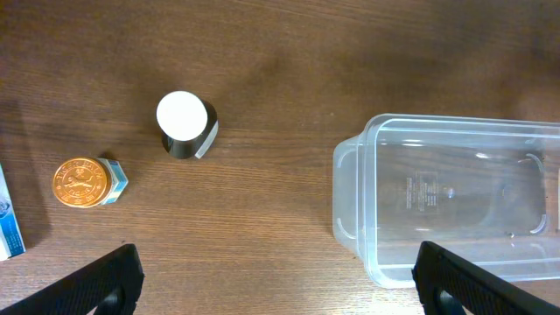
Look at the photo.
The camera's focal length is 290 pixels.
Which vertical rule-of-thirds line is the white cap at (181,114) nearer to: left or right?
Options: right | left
left
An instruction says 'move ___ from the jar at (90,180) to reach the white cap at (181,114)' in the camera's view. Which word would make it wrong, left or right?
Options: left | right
left
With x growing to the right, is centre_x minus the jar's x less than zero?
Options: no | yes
no
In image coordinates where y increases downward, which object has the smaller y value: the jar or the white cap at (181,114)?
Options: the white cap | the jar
the white cap
